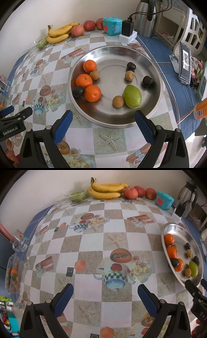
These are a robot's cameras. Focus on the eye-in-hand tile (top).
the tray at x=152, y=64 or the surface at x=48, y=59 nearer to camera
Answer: The tray at x=152, y=64
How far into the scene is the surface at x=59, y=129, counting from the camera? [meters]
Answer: 0.066 meters
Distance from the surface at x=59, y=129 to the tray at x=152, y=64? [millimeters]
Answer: 247 millimeters
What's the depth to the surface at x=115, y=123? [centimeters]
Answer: 13.4 centimeters
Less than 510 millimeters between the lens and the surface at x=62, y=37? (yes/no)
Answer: Yes
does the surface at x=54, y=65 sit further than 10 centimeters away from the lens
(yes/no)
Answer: Yes
